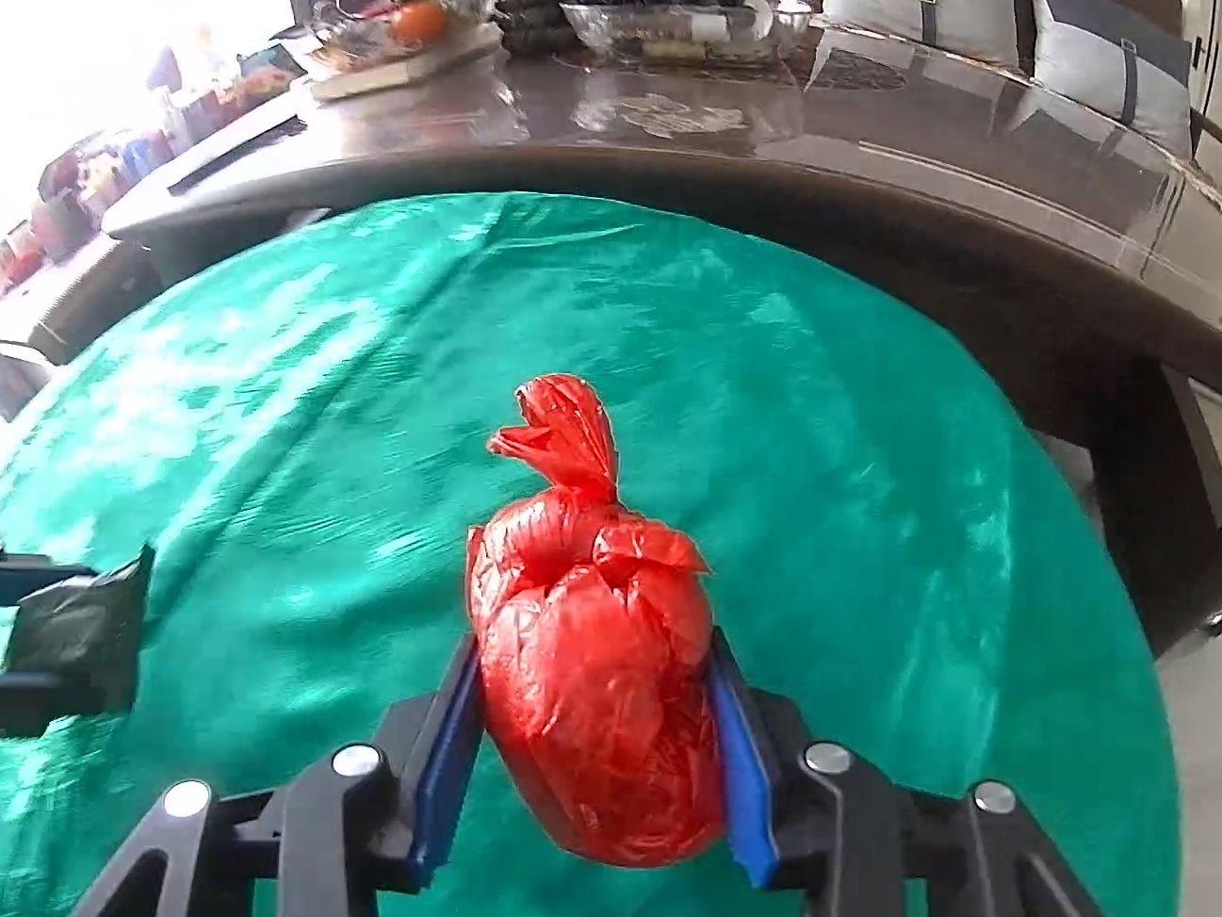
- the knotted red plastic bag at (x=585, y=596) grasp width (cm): 4.6
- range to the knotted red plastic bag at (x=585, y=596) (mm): 103
